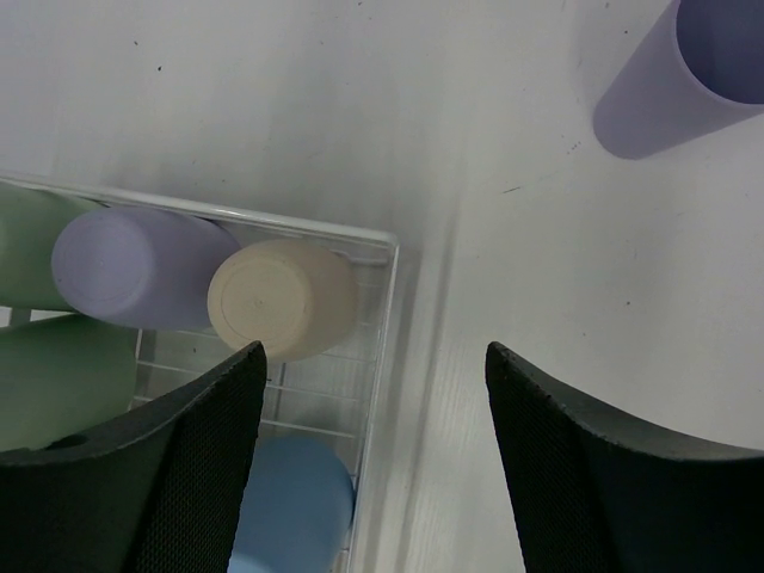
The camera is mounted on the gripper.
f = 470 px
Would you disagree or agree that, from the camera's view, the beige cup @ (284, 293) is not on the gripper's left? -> Disagree.
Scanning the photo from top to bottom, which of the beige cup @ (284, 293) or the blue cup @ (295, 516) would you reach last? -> The blue cup.
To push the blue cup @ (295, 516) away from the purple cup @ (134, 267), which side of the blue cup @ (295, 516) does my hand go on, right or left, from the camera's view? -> Left.
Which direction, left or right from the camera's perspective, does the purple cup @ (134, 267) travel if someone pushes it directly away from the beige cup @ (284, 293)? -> Left.
